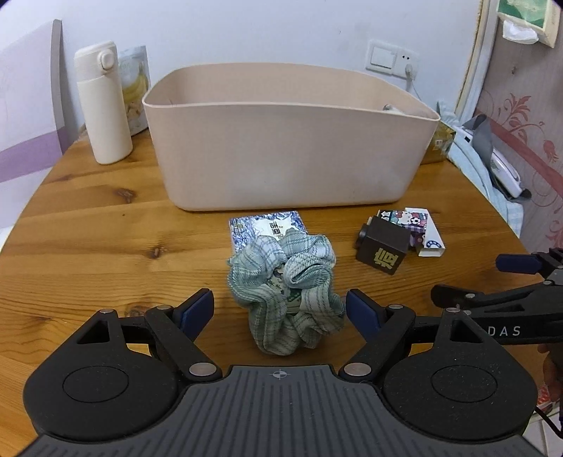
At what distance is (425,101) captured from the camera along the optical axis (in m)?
0.667

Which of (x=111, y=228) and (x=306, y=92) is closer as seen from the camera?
(x=111, y=228)

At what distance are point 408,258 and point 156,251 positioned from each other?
24.2 cm

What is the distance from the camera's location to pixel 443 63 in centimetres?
57.1

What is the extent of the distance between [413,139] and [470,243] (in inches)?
6.20

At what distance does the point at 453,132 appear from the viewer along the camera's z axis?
365 mm

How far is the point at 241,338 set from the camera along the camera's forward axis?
0.176 meters

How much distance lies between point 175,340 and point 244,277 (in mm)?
88

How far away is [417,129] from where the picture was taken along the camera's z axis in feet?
0.677

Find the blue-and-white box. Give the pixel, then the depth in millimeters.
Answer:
(267, 225), 224 millimeters

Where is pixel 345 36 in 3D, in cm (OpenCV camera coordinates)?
(16.3, -48.5, 50.9)

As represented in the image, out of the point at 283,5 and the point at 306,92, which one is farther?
the point at 283,5

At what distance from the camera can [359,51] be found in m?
0.541

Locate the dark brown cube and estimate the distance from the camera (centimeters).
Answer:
[381, 250], 21.3 centimeters

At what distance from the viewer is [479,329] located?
6.9 cm

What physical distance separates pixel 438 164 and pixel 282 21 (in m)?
0.464

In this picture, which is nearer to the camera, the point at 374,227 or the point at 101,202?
the point at 374,227

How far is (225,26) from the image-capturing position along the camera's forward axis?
0.454m

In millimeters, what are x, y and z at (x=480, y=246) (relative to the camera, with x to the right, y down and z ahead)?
(253, 20, 261)
